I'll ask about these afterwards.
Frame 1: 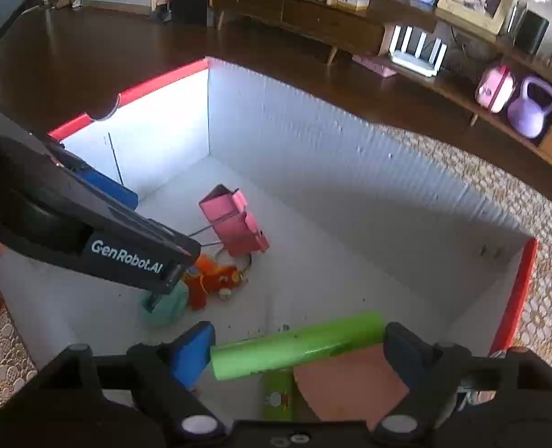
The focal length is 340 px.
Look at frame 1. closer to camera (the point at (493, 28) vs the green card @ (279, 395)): The green card @ (279, 395).
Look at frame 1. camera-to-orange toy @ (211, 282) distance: 9.1 in.
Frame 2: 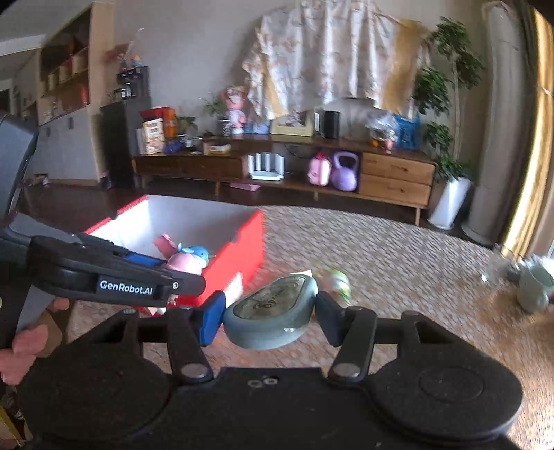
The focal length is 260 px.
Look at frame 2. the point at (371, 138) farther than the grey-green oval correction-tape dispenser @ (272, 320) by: 59.5 in.
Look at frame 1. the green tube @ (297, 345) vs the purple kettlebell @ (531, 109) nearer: The green tube.
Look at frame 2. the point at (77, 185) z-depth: 101.2 in.
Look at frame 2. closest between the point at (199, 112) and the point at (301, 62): The point at (301, 62).
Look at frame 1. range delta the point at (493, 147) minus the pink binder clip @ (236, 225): 43.1 in.
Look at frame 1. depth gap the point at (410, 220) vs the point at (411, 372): 4.5 in.
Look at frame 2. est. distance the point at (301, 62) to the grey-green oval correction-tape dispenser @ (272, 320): 77.0 in.
